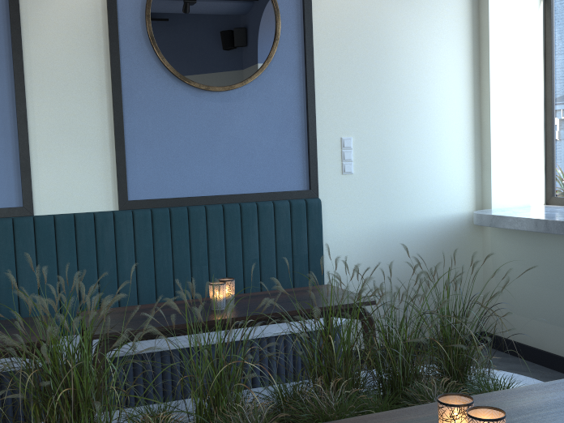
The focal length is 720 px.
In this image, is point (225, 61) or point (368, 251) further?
point (368, 251)

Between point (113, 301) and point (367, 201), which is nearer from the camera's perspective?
point (113, 301)

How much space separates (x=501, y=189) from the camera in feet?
16.9

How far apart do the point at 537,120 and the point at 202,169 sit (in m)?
2.49

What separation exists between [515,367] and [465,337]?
7.06ft

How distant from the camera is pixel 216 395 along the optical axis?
2.30 m

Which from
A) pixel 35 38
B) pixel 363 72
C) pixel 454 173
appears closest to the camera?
pixel 35 38

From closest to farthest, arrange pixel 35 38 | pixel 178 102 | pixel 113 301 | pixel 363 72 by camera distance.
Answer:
pixel 113 301 → pixel 35 38 → pixel 178 102 → pixel 363 72

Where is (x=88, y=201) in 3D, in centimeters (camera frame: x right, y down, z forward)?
(-113, -6, 417)

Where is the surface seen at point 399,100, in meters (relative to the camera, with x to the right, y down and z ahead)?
(0.80, -0.75, 4.92)

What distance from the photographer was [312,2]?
464 centimetres

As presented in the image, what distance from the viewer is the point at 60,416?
213cm

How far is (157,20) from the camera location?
426 cm

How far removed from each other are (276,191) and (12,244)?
164 centimetres

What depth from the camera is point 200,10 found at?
4.35 m

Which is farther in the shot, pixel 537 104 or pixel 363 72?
pixel 537 104

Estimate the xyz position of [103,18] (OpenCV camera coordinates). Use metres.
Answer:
(-1.04, -1.12, 4.15)

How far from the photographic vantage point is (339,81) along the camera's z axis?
187 inches

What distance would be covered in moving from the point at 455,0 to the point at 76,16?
259 cm

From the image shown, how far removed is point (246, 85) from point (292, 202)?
0.79 metres

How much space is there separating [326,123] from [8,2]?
2.05 meters

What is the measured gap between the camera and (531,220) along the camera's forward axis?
4327 mm

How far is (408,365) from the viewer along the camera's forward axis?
8.52 feet
